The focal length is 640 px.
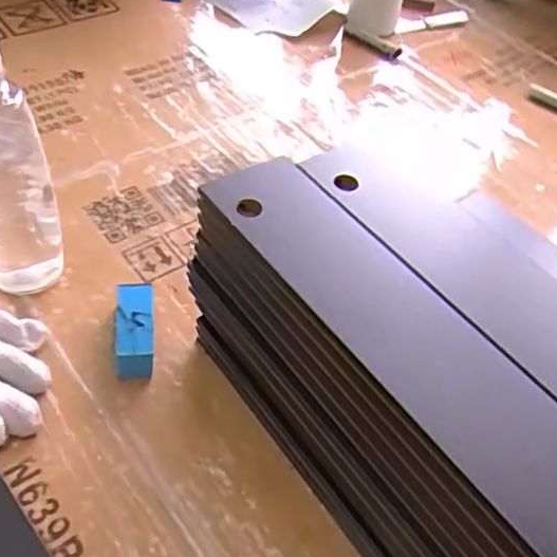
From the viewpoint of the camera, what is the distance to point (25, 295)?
1.450ft

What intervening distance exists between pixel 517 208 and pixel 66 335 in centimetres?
39.0

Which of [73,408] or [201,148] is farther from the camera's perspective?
[201,148]

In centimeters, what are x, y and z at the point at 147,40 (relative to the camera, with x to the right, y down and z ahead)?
(-14.4, -26.1, 68.0)

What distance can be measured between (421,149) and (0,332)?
40.7 cm

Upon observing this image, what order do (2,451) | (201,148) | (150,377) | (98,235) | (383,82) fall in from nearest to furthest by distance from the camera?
(2,451), (150,377), (98,235), (201,148), (383,82)

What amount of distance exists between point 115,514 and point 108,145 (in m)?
0.311

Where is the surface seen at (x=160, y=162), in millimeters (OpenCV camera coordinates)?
(-102, -100, 540)

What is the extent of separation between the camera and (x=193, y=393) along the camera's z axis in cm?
41.8

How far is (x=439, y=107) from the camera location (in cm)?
63.4

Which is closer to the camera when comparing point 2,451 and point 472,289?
point 2,451

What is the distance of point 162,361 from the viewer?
0.427m

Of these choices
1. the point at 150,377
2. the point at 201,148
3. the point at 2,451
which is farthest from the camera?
the point at 201,148

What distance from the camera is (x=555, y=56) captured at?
28.77 inches

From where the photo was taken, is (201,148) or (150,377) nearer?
(150,377)

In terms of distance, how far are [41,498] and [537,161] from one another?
1.685ft

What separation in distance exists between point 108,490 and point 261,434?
0.317 feet

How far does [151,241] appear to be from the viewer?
48.9cm

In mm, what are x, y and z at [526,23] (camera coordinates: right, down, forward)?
(301, -309, 760)

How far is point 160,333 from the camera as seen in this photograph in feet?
1.461

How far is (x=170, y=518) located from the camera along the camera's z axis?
14.47 inches

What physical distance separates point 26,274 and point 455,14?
564 millimetres

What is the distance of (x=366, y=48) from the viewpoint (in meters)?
0.686
